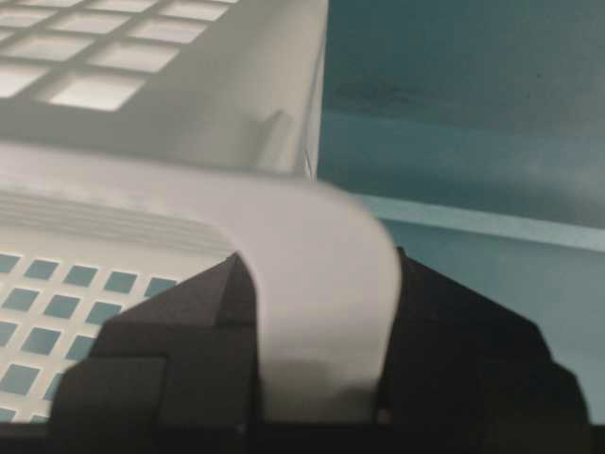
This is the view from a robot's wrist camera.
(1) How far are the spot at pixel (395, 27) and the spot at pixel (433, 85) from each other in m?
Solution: 0.032
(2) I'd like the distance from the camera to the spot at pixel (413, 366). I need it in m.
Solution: 0.092
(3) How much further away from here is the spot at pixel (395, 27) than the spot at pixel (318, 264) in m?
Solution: 0.182
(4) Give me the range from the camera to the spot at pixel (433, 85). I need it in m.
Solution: 0.278
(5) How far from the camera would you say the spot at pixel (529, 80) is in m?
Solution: 0.271
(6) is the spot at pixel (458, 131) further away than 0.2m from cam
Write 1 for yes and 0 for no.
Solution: 1
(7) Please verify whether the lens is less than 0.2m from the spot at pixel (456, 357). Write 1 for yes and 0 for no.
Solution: 1
